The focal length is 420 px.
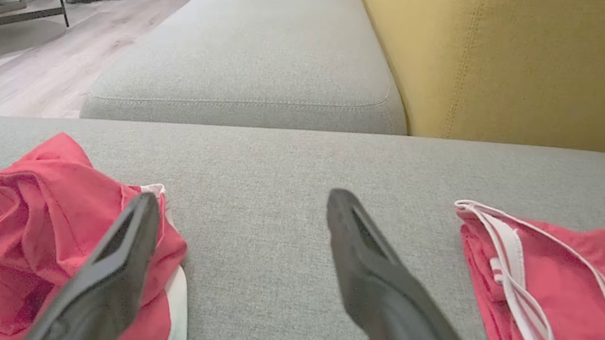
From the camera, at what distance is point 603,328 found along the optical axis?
0.254 m

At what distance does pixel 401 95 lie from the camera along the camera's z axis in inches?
30.81

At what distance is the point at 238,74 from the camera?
2.308ft

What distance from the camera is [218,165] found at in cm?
41.0

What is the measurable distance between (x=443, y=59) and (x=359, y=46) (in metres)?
0.275

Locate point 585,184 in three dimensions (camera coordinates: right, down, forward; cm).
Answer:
(25.9, 1.4, 42.6)

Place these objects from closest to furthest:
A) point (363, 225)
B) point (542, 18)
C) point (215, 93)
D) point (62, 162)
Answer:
point (363, 225) < point (62, 162) < point (542, 18) < point (215, 93)

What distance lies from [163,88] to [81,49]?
1646 mm

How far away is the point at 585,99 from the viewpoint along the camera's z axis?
1.901 feet

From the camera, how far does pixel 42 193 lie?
0.629ft

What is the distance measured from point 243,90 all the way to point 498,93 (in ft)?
1.180

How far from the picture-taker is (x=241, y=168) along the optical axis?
1.330 feet

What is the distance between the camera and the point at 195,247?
307mm

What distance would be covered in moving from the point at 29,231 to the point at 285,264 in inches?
6.65

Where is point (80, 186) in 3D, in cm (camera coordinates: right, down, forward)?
(-11.7, 0.9, 20.6)

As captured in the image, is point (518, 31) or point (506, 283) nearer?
point (506, 283)

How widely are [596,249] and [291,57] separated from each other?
21.87 inches

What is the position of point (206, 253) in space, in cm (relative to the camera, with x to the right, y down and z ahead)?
(-7.1, 6.2, 30.3)

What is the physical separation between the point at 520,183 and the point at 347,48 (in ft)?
1.652

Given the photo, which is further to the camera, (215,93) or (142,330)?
(215,93)

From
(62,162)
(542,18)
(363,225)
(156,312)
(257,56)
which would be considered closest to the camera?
(363,225)

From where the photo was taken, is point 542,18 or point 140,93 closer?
point 542,18

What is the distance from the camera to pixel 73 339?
0.208 feet
